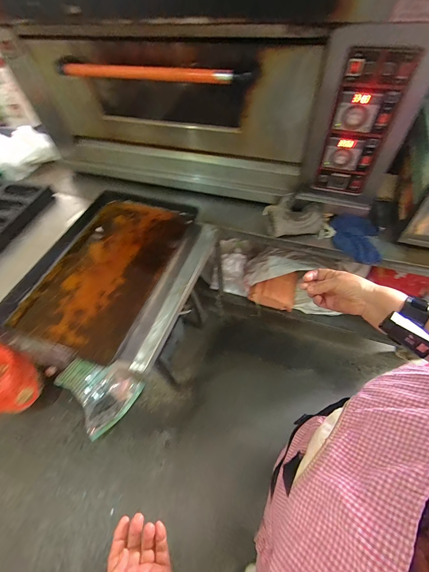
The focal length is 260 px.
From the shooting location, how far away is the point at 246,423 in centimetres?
127.8

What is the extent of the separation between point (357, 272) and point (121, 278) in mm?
1066

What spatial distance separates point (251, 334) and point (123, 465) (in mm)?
843

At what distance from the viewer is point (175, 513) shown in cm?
108.4

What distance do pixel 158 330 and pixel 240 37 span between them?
2.534ft

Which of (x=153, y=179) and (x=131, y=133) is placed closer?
(x=131, y=133)

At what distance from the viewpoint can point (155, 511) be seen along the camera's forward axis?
107.6 centimetres

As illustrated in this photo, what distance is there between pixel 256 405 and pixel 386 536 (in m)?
1.21

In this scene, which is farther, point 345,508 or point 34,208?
point 34,208

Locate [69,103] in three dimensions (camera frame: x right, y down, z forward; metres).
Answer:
(-0.528, -0.668, 0.944)

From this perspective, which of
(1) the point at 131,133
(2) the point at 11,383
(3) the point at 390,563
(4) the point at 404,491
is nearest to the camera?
(3) the point at 390,563

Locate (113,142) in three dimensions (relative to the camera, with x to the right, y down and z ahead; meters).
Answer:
(-0.405, -0.578, 1.042)

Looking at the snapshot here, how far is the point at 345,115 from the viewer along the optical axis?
690mm

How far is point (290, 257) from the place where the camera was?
121.9 centimetres

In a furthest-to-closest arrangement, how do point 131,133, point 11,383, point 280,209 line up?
point 11,383 > point 131,133 > point 280,209

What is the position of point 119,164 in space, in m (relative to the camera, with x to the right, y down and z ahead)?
(-0.405, -0.522, 1.111)

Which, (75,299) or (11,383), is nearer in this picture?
(75,299)

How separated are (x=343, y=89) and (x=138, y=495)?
1.57 m

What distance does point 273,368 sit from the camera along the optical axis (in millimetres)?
1360

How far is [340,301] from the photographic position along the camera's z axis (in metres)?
0.47

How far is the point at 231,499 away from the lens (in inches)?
44.23

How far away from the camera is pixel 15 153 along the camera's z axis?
1249mm

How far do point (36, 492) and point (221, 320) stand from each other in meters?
1.12
